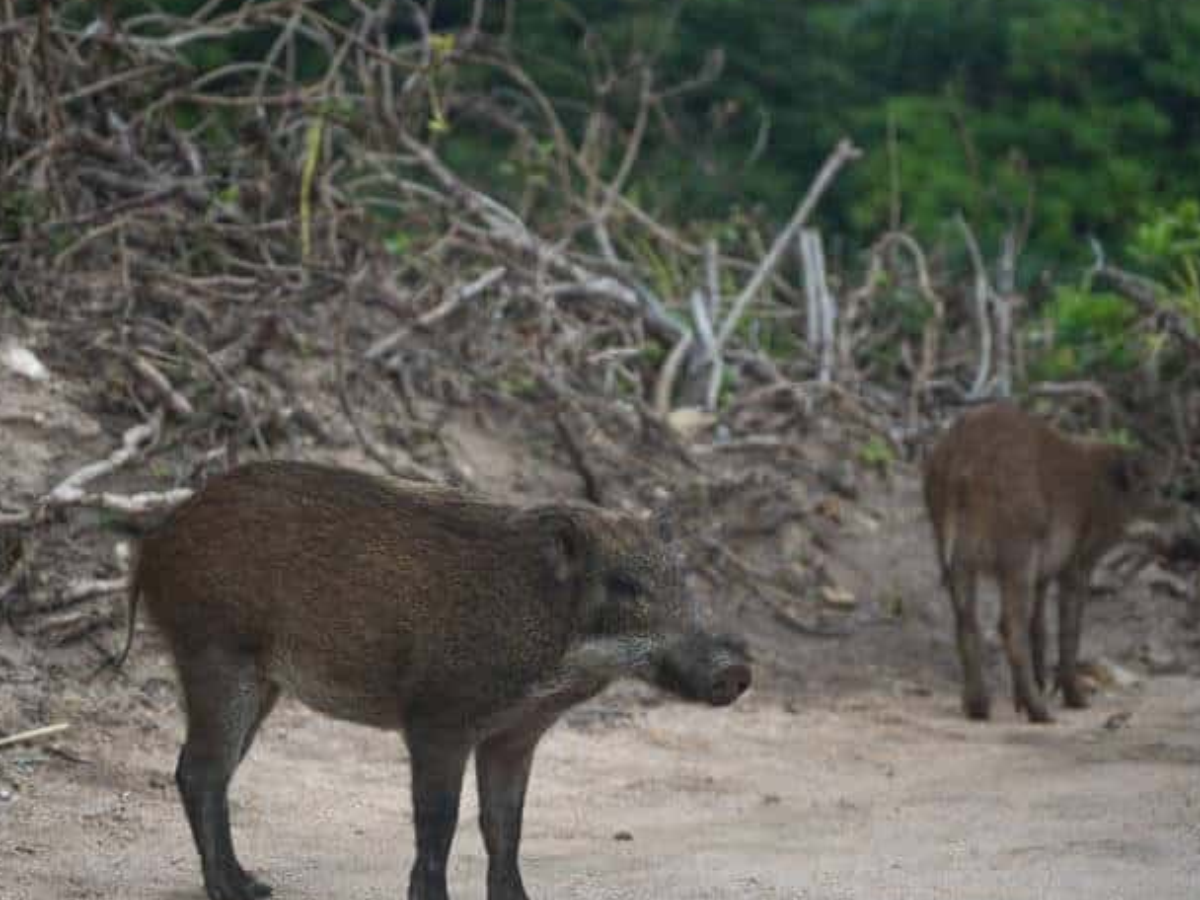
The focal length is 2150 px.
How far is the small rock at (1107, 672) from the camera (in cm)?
1128.9
